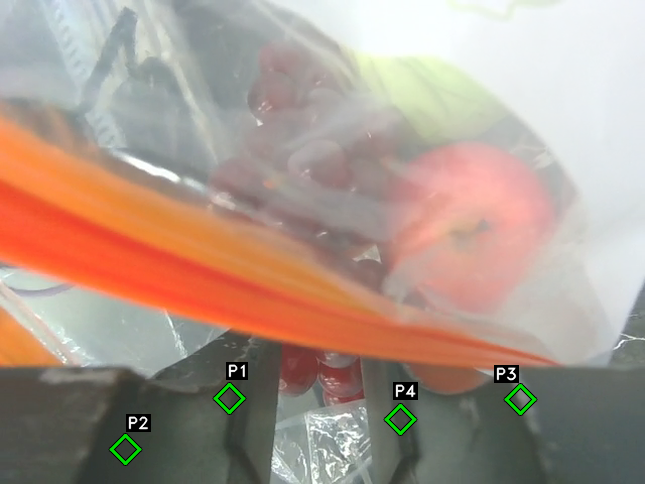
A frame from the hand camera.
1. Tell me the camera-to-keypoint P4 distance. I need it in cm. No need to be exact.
approx. 6 centimetres
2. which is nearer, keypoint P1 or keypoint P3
keypoint P3
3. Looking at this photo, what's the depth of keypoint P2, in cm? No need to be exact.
approx. 3 centimetres
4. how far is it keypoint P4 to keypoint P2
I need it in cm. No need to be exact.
approx. 4 centimetres
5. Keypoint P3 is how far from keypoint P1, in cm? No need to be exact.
approx. 4 centimetres
